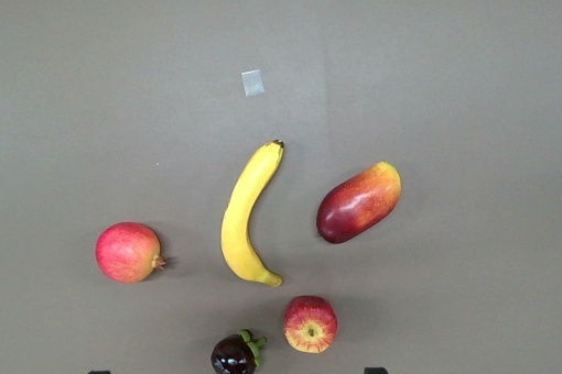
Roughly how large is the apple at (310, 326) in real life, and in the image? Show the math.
Physical size: about 6.8 cm
Edges: (310, 296), (310, 352)
Size in the image = 352 - 296 = 56 px
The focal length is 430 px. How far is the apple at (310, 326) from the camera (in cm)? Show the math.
Distance from the camera = focal length * physical size / size in the image = 430 * 6.8 / 56 = 52.2 cm
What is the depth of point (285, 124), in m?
0.55
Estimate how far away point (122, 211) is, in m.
0.57
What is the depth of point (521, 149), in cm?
53.7
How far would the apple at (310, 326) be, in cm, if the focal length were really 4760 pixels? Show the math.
Distance from the camera = focal length * physical size / size in the image = 4760 * 6.8 / 56 = 578.0 cm
